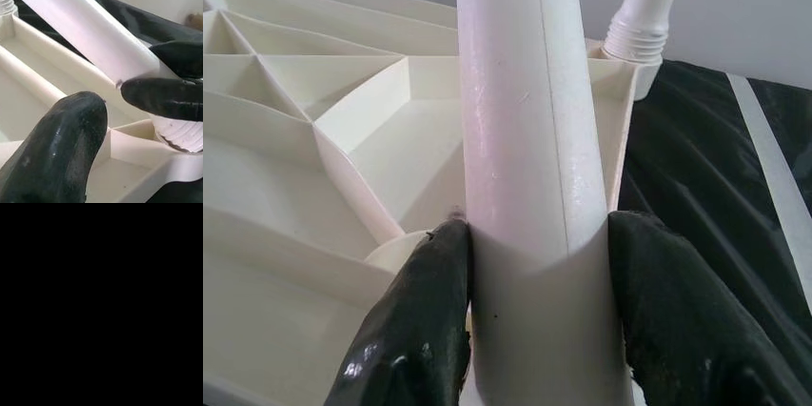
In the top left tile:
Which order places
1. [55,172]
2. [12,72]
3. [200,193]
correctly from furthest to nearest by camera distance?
[12,72], [200,193], [55,172]

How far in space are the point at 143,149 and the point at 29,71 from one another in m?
0.146

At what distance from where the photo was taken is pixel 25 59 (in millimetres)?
341

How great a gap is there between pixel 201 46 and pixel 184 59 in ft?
0.050

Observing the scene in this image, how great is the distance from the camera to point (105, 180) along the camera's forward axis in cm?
21.4

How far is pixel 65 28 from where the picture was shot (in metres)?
0.211

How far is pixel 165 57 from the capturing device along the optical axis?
0.687 feet

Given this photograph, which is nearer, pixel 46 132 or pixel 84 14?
pixel 46 132

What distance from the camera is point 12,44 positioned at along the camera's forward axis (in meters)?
0.363

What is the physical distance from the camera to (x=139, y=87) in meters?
0.200

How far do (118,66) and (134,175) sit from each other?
0.080 metres

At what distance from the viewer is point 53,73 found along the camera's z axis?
12.59 inches

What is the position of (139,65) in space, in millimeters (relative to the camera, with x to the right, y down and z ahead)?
(27, -25, 204)

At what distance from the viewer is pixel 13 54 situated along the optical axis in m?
0.347

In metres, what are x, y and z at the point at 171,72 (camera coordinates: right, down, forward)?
(0.051, -0.021, 0.210)

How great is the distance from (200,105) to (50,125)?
0.125 m

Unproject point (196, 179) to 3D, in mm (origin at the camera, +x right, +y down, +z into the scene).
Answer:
(76, 64, 233)

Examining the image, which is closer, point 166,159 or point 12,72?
point 166,159

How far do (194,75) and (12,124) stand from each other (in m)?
0.161

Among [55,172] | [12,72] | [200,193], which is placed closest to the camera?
[55,172]

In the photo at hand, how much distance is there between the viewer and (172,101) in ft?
0.610

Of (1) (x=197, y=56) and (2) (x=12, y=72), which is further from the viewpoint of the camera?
(2) (x=12, y=72)

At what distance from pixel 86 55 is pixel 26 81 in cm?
10.9
